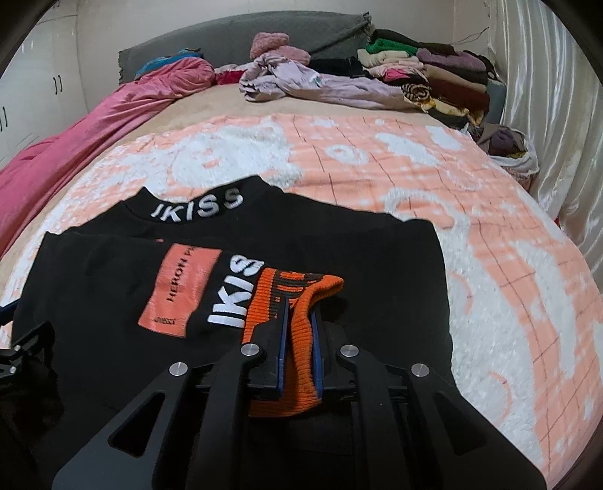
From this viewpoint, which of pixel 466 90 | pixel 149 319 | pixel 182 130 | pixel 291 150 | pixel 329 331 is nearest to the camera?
pixel 329 331

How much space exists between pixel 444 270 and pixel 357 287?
0.068 metres

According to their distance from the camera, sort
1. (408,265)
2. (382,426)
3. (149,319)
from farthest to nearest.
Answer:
(408,265), (149,319), (382,426)

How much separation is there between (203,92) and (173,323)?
1352 mm

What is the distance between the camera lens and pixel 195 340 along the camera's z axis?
0.107m

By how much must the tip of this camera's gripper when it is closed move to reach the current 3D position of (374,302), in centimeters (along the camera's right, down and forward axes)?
(4.4, -0.4, 0.3)

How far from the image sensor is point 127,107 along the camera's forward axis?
1.850 ft

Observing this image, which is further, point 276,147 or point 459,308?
point 276,147

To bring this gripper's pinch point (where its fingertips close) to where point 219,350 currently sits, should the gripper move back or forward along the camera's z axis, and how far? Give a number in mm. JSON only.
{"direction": "back", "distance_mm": 25}

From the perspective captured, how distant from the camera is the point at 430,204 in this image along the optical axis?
0.718ft

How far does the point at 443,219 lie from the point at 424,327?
137mm

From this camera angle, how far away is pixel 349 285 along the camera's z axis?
14.1 cm

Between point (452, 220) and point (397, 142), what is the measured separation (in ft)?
0.726

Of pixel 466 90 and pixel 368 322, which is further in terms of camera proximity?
pixel 466 90

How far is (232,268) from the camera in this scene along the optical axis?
0.459ft

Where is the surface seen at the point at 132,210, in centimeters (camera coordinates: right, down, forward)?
(-17.3, -3.9, 19.2)

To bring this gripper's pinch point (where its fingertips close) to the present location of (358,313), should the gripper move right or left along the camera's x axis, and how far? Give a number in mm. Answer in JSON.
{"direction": "right", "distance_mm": 33}

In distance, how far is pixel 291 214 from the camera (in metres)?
0.187

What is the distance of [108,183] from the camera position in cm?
28.8

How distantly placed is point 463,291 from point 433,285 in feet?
0.134

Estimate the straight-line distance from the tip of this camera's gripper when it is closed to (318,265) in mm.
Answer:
36

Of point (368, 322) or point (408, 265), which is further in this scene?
point (408, 265)

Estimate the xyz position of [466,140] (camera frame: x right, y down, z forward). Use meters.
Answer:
(0.418, -0.271, 0.421)

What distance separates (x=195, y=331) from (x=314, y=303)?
0.066 meters

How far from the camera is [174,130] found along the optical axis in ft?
1.500

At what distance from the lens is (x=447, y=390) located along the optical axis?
1.91 inches

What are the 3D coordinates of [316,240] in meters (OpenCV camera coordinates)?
(0.012, -0.006, 0.168)
